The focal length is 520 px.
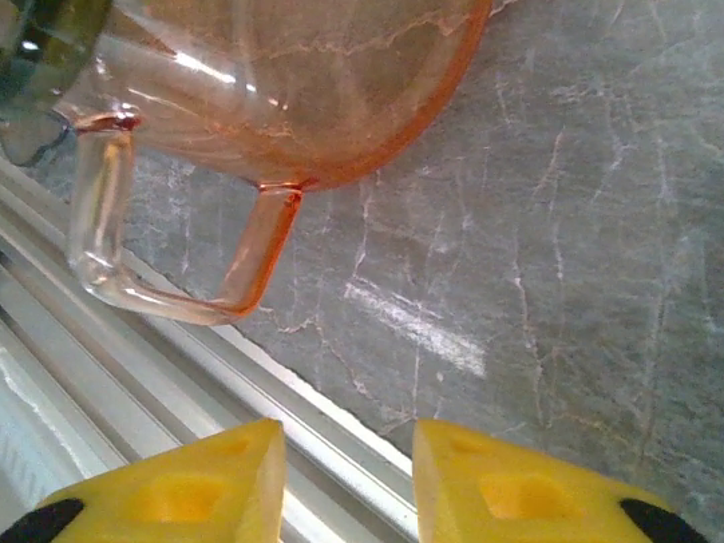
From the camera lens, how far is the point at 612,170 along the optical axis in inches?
4.23

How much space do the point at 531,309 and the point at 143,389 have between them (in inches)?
6.23

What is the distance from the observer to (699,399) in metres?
0.103

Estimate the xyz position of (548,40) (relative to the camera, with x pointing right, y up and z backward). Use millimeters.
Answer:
(40, 50, -112)

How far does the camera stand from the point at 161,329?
0.198 m

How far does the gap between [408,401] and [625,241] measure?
67 millimetres

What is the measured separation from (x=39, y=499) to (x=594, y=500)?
297 mm

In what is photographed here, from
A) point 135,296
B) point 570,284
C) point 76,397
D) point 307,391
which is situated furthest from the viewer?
point 76,397

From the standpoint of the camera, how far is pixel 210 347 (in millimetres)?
180

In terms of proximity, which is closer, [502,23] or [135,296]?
[135,296]

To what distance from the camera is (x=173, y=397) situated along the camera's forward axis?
19.6cm

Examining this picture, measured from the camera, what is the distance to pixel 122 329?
0.704 feet

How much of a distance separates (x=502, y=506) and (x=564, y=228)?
0.207 feet

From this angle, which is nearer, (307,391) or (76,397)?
(307,391)

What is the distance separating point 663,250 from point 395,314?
0.210 feet

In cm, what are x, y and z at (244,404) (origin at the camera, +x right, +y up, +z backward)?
(-3.9, -4.3, -17.2)

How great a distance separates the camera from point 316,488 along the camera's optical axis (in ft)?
0.517

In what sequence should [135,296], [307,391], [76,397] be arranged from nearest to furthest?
[135,296], [307,391], [76,397]

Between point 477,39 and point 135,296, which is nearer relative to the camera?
point 135,296

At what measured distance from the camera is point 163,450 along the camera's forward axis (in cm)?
20.3

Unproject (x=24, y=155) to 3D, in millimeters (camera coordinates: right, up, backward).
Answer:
(-170, 58, -255)

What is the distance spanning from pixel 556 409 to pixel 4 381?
0.969 feet

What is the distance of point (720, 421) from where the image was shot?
0.101 meters
